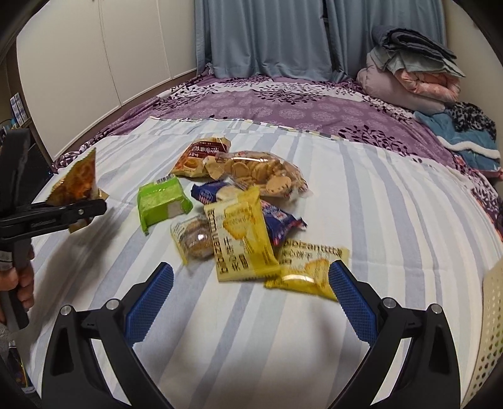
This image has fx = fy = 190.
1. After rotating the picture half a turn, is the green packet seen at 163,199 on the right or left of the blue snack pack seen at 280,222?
Right
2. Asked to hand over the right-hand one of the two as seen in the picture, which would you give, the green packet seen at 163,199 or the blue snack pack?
The blue snack pack
